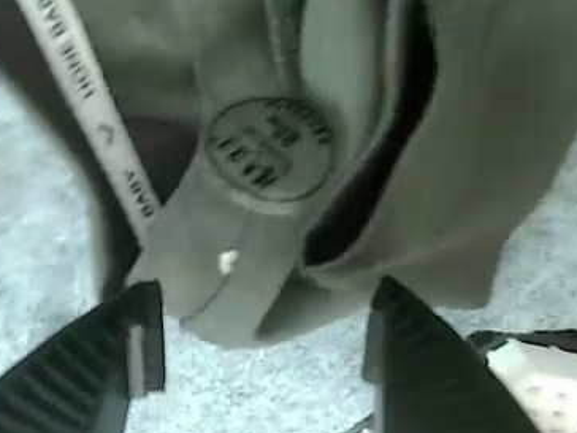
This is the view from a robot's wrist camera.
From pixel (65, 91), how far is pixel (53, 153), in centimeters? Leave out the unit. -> 2.0
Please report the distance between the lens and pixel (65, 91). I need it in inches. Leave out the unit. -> 5.9
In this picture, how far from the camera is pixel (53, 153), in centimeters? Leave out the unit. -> 16.4
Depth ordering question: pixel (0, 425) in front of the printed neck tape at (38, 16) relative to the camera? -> yes
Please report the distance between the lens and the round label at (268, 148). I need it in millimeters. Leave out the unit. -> 142
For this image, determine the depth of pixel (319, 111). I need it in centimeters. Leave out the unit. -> 14.8
